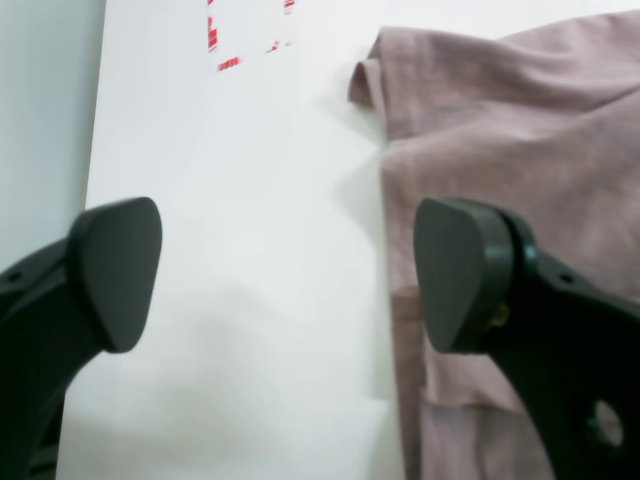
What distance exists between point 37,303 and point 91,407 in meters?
0.282

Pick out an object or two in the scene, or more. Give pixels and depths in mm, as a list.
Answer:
- fabric (563, 133): 183 mm

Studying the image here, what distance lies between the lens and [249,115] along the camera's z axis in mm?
276

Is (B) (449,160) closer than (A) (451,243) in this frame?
No

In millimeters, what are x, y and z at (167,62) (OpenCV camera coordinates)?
(-144, -167, 333)

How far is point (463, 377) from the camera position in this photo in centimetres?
17.5

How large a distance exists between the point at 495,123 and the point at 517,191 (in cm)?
4.0

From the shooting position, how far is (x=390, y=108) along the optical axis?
8.87 inches

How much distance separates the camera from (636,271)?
0.536 feet

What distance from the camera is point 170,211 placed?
0.289m

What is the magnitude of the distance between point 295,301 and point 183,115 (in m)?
0.198

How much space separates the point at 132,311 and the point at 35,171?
1.578 feet

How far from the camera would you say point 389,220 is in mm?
212

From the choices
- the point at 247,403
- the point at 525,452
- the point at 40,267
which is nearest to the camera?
the point at 40,267

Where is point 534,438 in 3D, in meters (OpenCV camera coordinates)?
(0.092, 0.086, 0.161)

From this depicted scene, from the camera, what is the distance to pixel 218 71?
0.989 ft

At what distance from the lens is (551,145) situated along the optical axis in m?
0.185

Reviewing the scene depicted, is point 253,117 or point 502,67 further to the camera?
point 253,117
